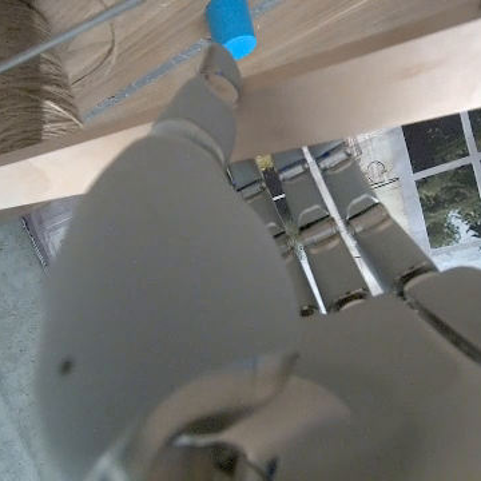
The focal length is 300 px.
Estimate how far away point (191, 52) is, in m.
0.328
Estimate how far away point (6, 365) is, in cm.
82.3
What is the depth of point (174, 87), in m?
0.399
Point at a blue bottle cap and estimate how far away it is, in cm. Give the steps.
Location: (231, 27)
Edges: (210, 33), (252, 25)
Size in pixels = √((252 - 210)² + (33 - 25)²) = 43 px
Physical size ≈ 3.9 cm
Depth = focal length × physical size / size in pixels = 300 × 3.9 / 43 = 27.2 cm
